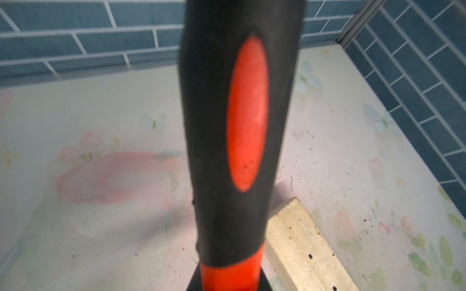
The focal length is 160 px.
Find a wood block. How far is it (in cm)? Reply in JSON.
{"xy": [304, 262], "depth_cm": 22.4}
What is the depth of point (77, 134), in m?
0.246
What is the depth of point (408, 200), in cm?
35.4
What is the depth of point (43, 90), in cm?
25.6
